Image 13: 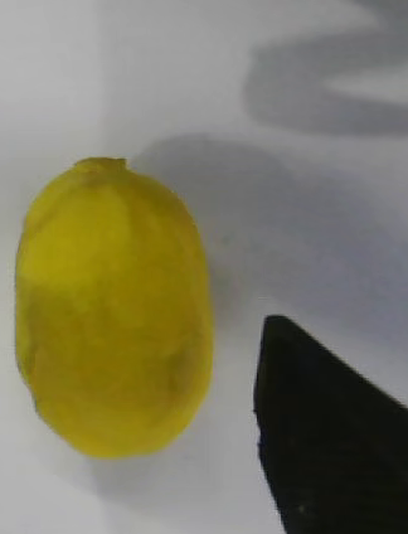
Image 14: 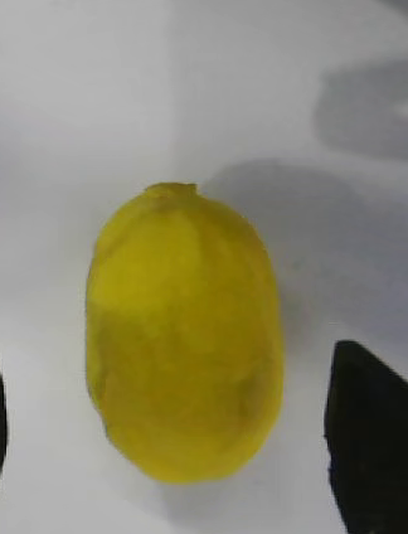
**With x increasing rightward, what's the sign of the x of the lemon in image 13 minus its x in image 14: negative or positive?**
negative

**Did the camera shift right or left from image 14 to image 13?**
right

